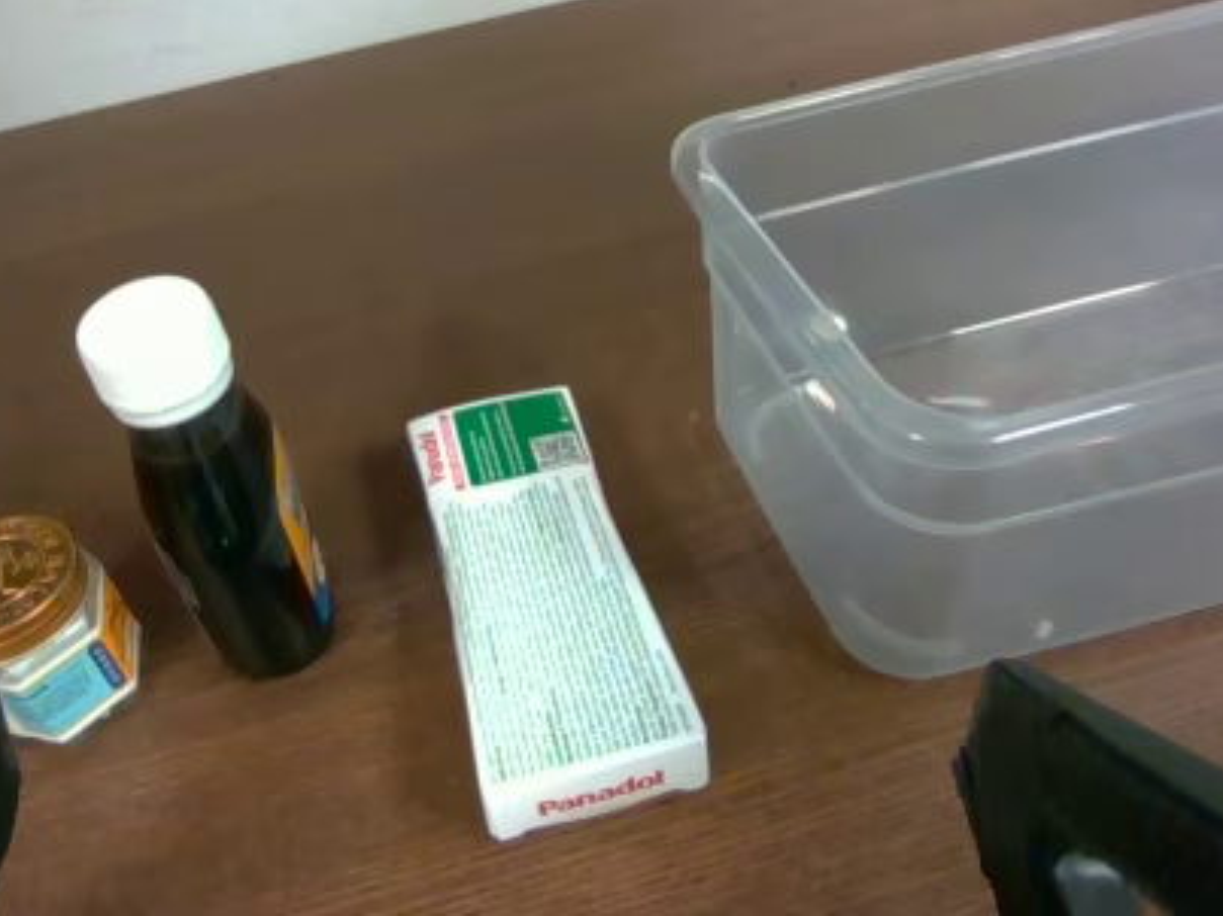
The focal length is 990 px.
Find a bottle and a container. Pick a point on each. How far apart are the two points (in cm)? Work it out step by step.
Bottle: at (207, 450), depth ≈ 22.1 cm
Container: at (1084, 250), depth ≈ 32.5 cm
Gap across the image ≈ 26.6 cm
Depth gap = 32.5 - 22.1 = 10.4 cm
Distance = sqrt(gap across the image^2 + depth gap^2) = sqrt(26.6^2 + 10.4^2) = 28.6 cm
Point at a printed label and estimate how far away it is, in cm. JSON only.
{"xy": [295, 523], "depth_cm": 25.2}
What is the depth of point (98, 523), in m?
0.324
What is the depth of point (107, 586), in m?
0.263
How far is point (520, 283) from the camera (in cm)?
39.4
